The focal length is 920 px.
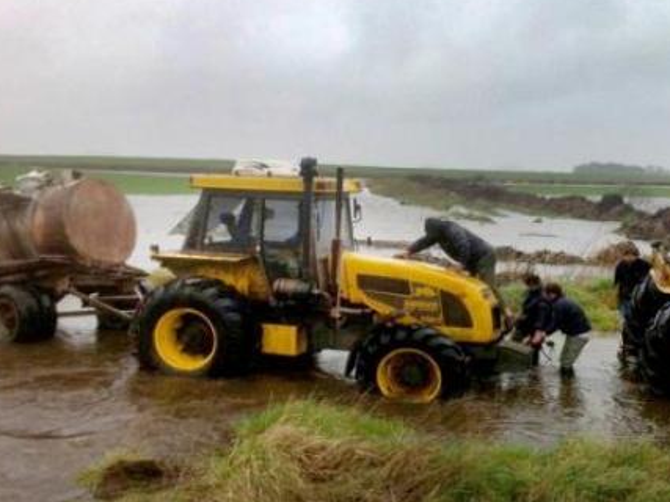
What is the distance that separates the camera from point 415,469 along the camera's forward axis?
5.55m

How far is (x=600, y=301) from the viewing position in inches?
581

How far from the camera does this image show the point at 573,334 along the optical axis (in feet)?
32.1

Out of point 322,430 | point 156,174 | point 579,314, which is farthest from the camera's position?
point 156,174

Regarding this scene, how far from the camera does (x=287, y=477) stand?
219 inches

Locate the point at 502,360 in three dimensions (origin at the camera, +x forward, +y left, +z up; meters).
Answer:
(9.03, -1.66, -1.08)

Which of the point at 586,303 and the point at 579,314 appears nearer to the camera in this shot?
the point at 579,314

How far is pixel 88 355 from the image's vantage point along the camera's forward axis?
11.0m

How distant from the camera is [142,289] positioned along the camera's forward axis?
12.5 m

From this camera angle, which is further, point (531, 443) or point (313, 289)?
point (313, 289)

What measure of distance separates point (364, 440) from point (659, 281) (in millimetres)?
4367

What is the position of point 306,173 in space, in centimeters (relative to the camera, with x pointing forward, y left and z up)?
(910, 28, 76)

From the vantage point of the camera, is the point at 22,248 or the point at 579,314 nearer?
the point at 579,314

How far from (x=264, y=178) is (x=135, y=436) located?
10.3 feet

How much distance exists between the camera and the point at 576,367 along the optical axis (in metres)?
10.4

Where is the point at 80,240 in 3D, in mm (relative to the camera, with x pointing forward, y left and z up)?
(11873, 3226, 127)

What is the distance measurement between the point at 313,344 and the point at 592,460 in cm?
421

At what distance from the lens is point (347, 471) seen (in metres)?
5.74

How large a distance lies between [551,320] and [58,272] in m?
6.28

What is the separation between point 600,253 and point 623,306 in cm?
1305

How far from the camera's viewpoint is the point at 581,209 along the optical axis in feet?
150

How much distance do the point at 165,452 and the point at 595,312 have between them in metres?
8.39

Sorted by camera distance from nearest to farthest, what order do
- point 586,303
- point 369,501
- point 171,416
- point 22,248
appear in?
point 369,501 → point 171,416 → point 22,248 → point 586,303
